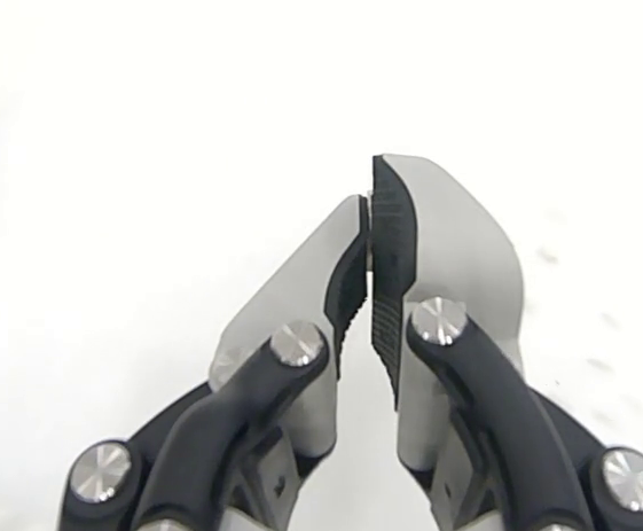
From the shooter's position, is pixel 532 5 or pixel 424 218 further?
pixel 532 5

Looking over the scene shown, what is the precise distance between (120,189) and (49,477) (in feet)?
0.321

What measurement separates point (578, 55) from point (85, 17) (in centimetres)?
19.4

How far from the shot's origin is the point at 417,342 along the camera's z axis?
8.2cm

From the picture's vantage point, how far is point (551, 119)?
7.47 inches

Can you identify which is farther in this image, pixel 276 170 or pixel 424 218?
pixel 276 170

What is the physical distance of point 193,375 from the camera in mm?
185

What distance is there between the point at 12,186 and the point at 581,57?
21.9 cm

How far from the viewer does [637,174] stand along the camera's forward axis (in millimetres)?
185

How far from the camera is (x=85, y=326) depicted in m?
0.190

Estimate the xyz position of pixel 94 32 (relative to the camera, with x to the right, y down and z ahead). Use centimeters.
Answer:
(-8.9, -9.1, 20.6)

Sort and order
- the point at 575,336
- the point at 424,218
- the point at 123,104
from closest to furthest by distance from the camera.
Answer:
the point at 424,218 < the point at 575,336 < the point at 123,104

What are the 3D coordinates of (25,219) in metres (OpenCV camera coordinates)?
(-0.106, -0.016, 0.197)

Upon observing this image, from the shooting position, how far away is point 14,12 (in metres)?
0.209

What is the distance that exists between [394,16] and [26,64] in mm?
146

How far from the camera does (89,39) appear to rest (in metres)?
0.205

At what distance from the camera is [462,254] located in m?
0.092

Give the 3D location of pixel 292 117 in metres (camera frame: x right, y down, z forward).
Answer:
(-0.009, -0.054, 0.196)

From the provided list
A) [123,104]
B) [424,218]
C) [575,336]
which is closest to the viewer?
[424,218]

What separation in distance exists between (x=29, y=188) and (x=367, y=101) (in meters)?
0.129

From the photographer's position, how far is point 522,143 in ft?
0.620

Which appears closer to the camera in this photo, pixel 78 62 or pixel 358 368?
pixel 358 368
